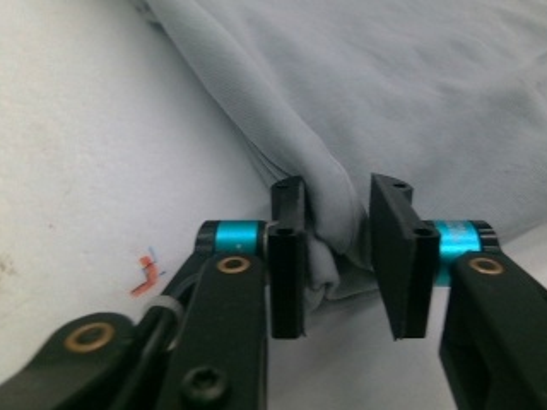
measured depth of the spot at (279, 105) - 0.108 meters
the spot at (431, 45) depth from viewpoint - 0.156 meters
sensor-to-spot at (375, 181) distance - 0.091 meters
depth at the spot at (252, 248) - 0.081 meters
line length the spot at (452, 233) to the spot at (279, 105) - 0.060 meters
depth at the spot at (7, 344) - 0.096 meters
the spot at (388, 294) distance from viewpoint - 0.081 meters
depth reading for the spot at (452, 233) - 0.077 meters
